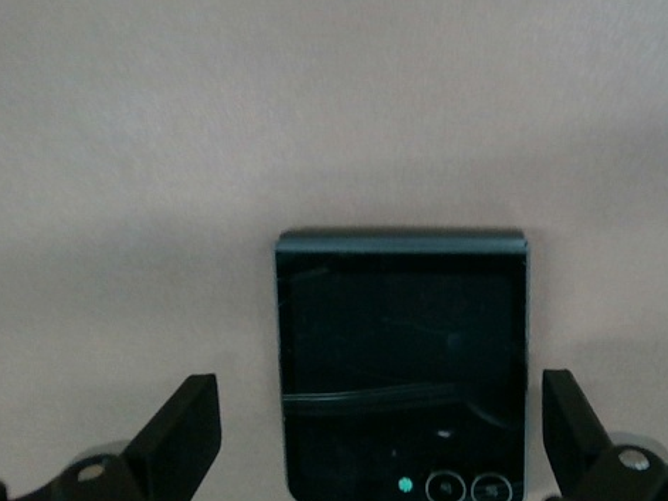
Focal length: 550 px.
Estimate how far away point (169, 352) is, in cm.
17.6
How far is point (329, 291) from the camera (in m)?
0.152
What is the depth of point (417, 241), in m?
0.149
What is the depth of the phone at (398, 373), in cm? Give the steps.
Real size ~ 7.0 cm
Edges: (281, 373), (526, 373)
Size in pixels = 526 - 281 = 245 px
Depth = focal length * real size / size in pixels = 550 * 7.0 / 245 = 15.7 cm
